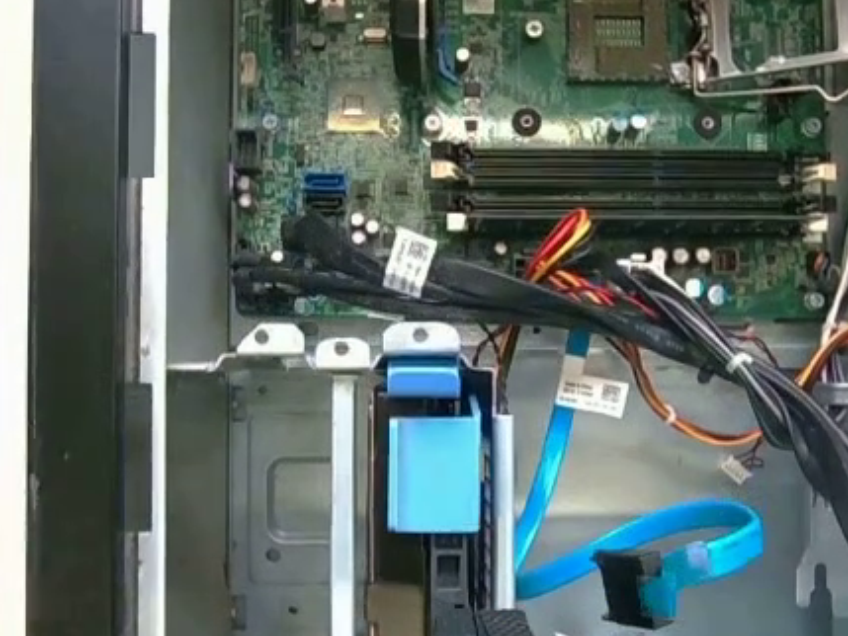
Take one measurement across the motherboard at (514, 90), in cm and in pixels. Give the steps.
Real size ≈ 23.8 cm
Edge pixels: (236, 90), (819, 90)
Size in the image = 819 - 236 = 583 px
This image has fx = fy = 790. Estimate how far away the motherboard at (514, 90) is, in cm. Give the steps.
Depth = focal length · real size / size in the image = 790 · 23.8 / 583 = 32.3 cm
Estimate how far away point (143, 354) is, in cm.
16.8
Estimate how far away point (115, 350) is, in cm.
16.2
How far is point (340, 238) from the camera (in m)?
0.260
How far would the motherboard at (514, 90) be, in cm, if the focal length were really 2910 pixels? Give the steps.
Depth = focal length · real size / size in the image = 2910 · 23.8 / 583 = 118.8 cm
